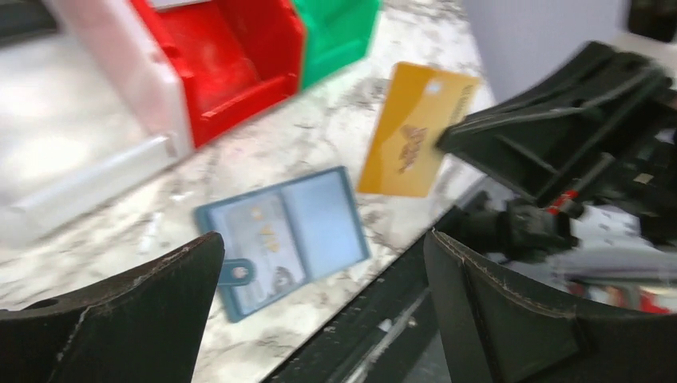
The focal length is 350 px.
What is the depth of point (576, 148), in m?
0.212
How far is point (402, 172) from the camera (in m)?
0.220
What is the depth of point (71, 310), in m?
0.066
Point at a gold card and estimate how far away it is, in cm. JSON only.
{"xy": [431, 93], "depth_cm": 19.3}
